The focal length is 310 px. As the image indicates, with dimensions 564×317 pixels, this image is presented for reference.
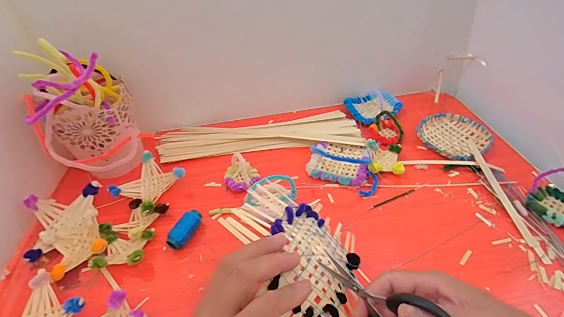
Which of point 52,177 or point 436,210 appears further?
point 52,177

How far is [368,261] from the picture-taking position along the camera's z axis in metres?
0.39

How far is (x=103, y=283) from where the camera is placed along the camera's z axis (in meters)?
0.38

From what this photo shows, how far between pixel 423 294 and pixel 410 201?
0.667ft

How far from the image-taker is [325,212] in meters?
0.45

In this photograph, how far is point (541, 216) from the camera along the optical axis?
1.343 ft

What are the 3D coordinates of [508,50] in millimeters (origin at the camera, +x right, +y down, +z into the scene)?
(370, -176, 510)

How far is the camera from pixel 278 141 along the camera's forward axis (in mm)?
548

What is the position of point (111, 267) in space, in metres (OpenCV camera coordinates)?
(-0.217, 0.139, 0.398)

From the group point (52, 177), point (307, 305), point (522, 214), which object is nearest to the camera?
point (307, 305)

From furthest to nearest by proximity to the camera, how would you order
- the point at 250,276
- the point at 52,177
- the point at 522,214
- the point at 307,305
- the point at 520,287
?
the point at 52,177
the point at 522,214
the point at 520,287
the point at 307,305
the point at 250,276

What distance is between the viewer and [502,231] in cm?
40.1

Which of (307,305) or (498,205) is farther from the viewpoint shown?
(498,205)

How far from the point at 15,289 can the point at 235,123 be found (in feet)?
1.31

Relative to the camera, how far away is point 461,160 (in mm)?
479

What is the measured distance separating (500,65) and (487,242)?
0.33 meters

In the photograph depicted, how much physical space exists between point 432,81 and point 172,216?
1.829 feet

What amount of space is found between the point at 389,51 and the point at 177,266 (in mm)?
520

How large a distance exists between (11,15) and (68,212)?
0.29 metres

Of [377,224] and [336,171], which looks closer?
[377,224]

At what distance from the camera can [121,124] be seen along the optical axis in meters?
0.47

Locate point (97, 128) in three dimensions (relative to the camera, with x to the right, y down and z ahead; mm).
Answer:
(-263, -42, 444)

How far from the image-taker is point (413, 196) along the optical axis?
0.45 meters
